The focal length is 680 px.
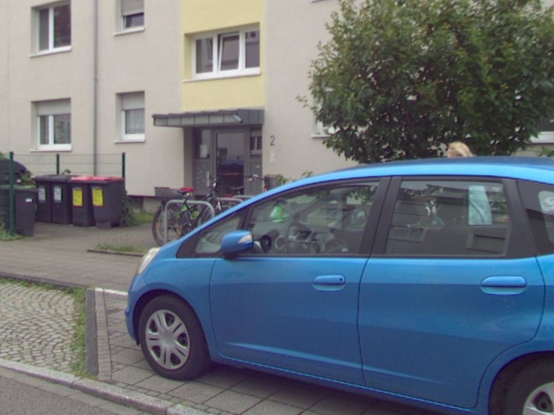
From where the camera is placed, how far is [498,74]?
29.4 feet

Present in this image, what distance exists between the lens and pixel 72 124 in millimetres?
17693

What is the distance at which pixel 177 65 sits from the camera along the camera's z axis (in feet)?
51.7

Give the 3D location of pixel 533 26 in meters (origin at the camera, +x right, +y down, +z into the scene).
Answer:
(3.48, -2.45, 9.84)

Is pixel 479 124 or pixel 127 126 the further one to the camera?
pixel 127 126

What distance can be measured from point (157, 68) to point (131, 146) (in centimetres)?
206

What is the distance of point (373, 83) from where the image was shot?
9172 millimetres

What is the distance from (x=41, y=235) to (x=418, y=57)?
775 centimetres

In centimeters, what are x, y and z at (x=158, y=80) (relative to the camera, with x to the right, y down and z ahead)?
(-288, -302, 1611)

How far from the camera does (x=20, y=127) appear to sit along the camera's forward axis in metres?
18.9

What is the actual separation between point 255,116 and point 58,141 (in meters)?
7.46

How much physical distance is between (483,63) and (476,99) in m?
0.43

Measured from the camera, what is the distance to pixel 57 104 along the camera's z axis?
18.4 meters

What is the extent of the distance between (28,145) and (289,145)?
8.63 m

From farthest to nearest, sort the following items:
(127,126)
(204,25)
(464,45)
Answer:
(127,126)
(204,25)
(464,45)

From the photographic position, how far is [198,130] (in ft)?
52.4

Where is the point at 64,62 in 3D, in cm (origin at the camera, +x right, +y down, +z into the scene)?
(-583, -388, 1778)

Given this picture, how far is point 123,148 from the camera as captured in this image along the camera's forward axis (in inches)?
660

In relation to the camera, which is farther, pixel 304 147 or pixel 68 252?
pixel 304 147

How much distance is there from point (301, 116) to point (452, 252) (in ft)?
32.6

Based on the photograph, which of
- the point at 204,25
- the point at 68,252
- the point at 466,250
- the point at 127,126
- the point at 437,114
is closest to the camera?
the point at 466,250

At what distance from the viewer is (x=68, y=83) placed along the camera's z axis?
1771 centimetres

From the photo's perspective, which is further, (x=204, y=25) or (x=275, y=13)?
(x=204, y=25)
